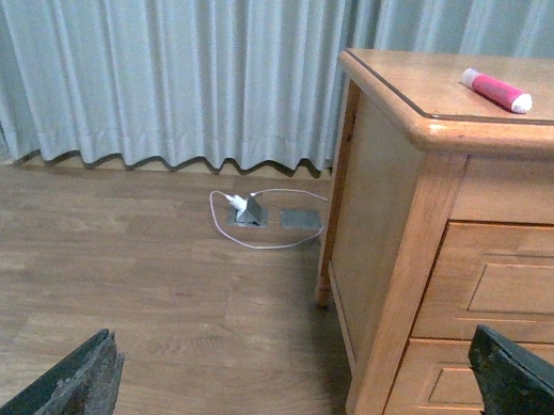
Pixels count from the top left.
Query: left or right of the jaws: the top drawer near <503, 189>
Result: Right
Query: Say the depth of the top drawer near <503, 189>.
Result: About 0.380 m
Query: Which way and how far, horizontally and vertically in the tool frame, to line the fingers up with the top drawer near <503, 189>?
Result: Right: 0.220 m, down: 0.066 m
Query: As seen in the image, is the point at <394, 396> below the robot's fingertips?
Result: Yes
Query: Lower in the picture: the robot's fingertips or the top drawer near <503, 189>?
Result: The robot's fingertips
